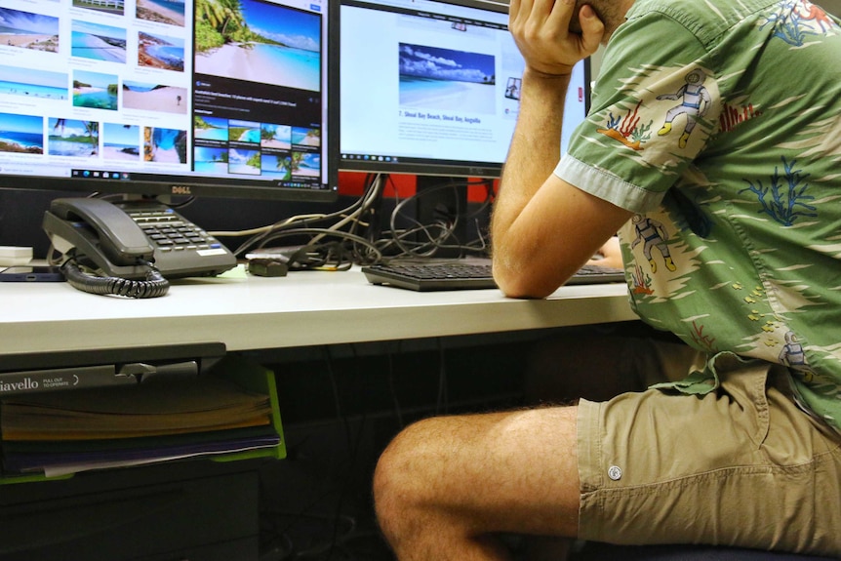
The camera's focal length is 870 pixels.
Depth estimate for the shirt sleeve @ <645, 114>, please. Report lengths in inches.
The depth is 41.4 inches.
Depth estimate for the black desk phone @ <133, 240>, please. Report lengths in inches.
The depth is 45.3 inches.
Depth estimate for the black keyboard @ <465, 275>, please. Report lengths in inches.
The depth is 50.1 inches.
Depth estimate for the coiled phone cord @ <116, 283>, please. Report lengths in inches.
The depth is 41.7 inches.
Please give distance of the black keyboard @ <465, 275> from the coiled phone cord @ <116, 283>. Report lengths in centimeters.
approx 48.7 centimeters
